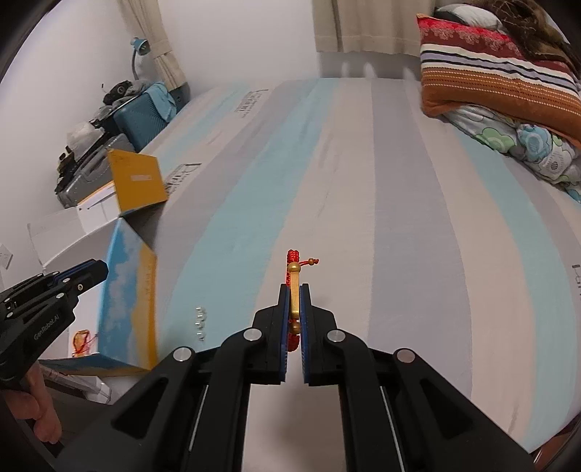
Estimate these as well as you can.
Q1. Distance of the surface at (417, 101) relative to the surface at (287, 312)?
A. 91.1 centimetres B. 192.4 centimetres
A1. A

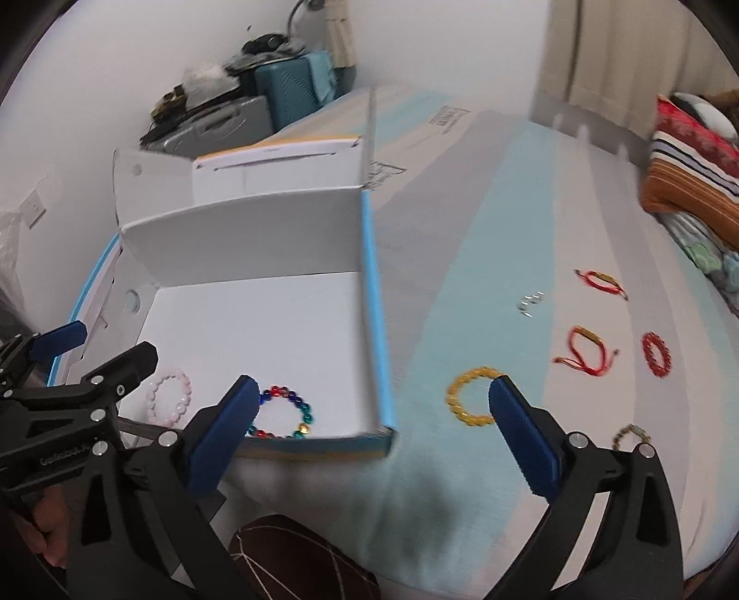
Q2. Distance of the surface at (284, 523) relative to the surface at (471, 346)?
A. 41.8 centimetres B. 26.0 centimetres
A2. B

